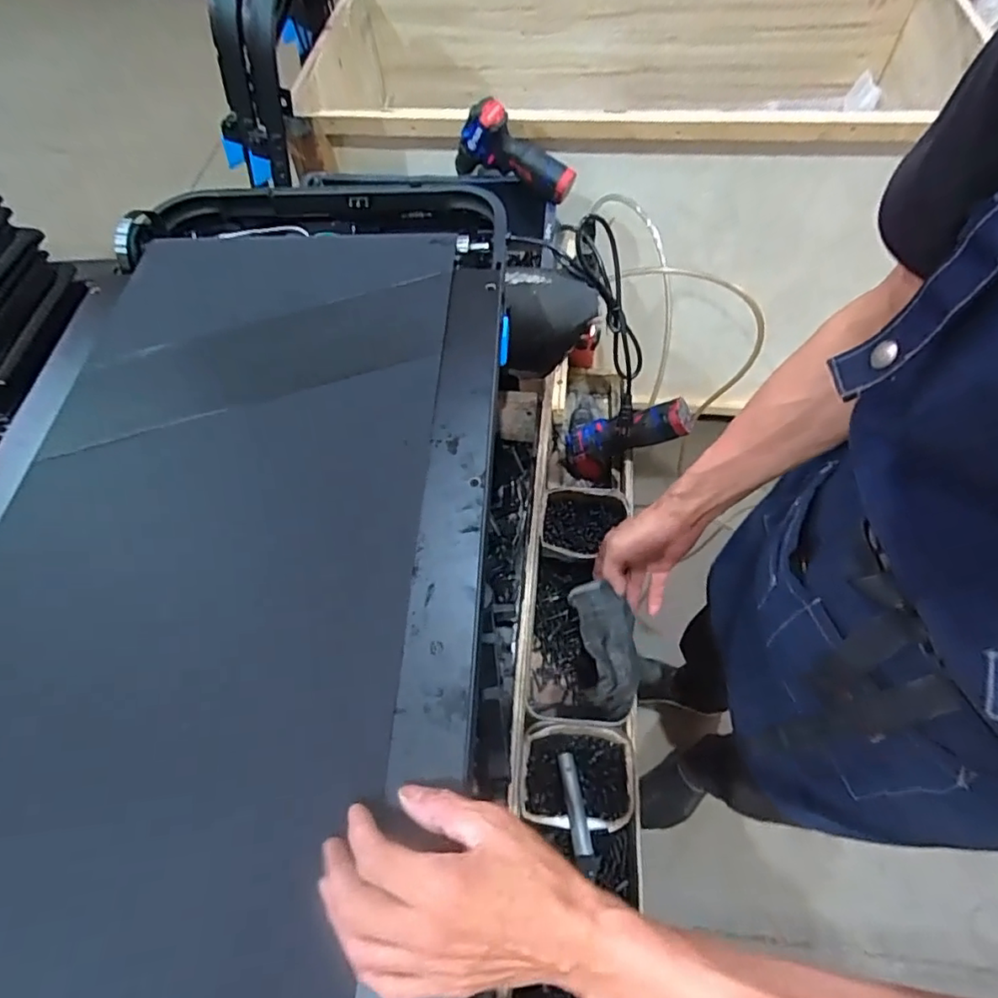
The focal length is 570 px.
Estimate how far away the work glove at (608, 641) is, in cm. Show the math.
Edge pixels: (595, 580), (619, 719)
True size across the view ≈ 15.4 cm
Size in pixels = √((619 − 595)² + (719 − 580)²) = 141 px
Depth = focal length × true size ÷ size in pixels = 570 × 15.4 ÷ 141 = 62.3 cm
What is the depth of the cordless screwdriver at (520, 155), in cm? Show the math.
Edge pixels: (459, 138), (575, 172)
True size across the view ≈ 21.3 cm
Size in pixels = √((575 − 459)² + (172 − 138)²) = 121 px
Depth = focal length × true size ÷ size in pixels = 570 × 21.3 ÷ 121 = 100.3 cm
